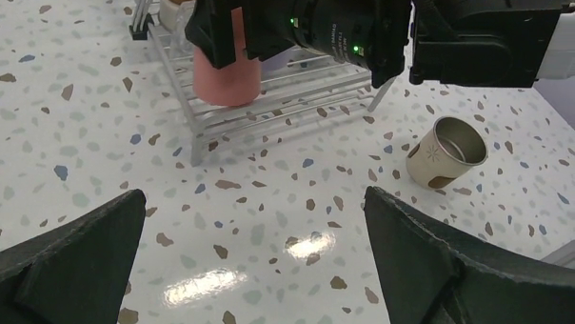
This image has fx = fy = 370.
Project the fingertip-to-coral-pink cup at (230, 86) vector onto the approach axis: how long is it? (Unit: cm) About 21.3 cm
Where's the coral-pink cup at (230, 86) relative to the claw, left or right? Left
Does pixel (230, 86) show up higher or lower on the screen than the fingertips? Higher
